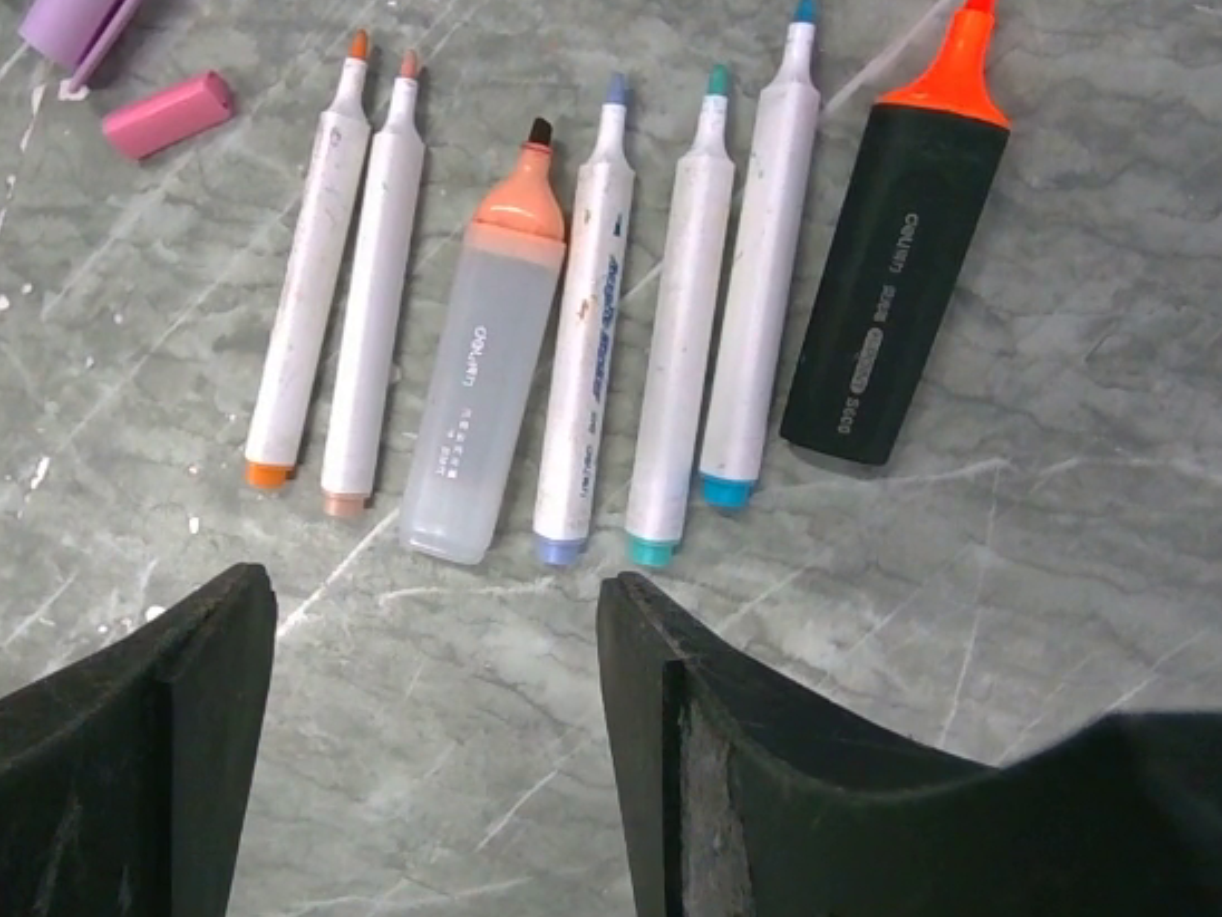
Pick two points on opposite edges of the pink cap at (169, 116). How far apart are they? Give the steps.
Actual size ~ 3.3 cm
Endpoints: (110, 142), (229, 91)
Size in the image = sqrt((229 - 110)**2 + (142 - 91)**2) = 129 px
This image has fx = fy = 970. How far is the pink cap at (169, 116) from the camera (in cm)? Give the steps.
Depth = focal length * actual size / size in the image = 970 * 3.3 / 129 = 24.8 cm
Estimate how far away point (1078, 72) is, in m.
0.201
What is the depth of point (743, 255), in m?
0.213
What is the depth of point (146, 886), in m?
0.093
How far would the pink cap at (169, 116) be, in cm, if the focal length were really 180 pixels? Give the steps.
Depth = focal length * actual size / size in the image = 180 * 3.3 / 129 = 4.6 cm
